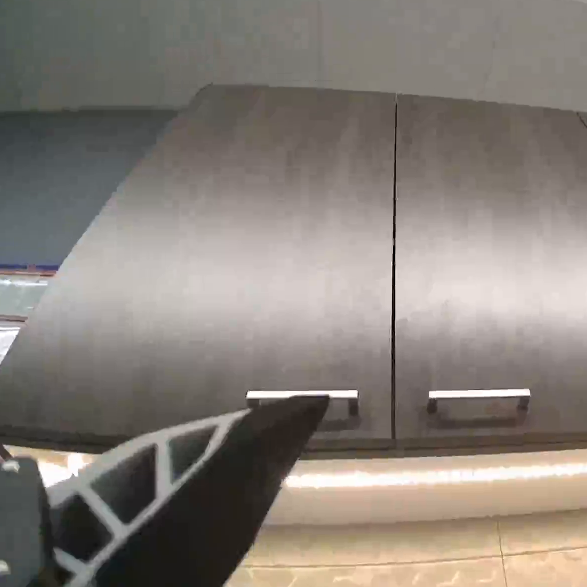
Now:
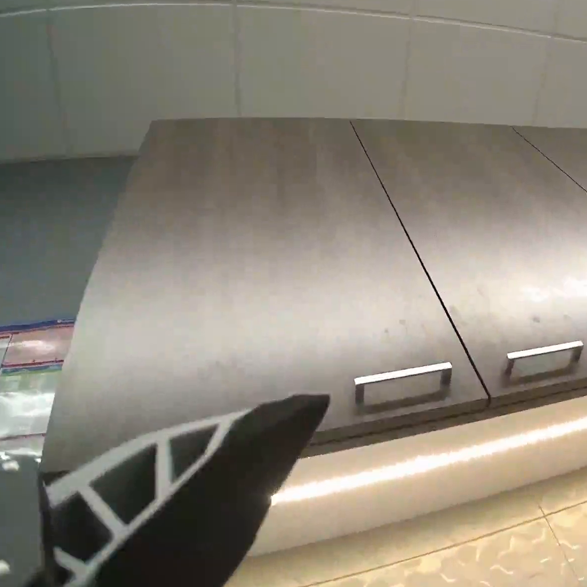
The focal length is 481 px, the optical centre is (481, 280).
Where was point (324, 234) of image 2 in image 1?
[308, 220]
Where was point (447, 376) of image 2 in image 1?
[353, 406]
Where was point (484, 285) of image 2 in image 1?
[453, 298]
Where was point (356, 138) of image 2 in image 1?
[393, 115]
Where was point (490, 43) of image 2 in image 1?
[584, 17]
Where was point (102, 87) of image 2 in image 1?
[188, 44]
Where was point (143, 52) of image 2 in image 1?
[226, 13]
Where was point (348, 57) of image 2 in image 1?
[428, 26]
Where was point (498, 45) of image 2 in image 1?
out of view
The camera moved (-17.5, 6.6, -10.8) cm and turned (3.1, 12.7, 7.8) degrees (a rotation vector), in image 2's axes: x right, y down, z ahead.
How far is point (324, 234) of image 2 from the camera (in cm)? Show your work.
Match in image 1: (308, 220)
Lens distortion: small
Without the rotation = (308, 220) rotated by (-3.1, -12.7, -7.8) degrees = (170, 275)
Parallax in x = 170 - 324 = -154 px
Pixels from centre = 170 - 481 = -311 px
Depth = (focal length * move right - pixels from centre * move ahead) / parallax = (481 * (-17.5) - (-311) * (-10.8)) / (-154) = (-8417.5 - 3358.8) / (-154) = -11776.3 / (-154) = 76.5 cm
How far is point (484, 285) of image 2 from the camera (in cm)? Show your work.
Match in image 1: (453, 298)
Lens distortion: small
Without the rotation = (453, 298) rotated by (-3.1, -12.7, -7.8) degrees = (347, 337)
Parallax in x = 347 - 484 = -137 px
Pixels from centre = 347 - 481 = -134 px
Depth = (focal length * move right - pixels from centre * move ahead) / parallax = (481 * (-17.5) - (-134) * (-10.8)) / (-137) = (-8417.5 - 1447.2) / (-137) = -9864.7 / (-137) = 72.0 cm
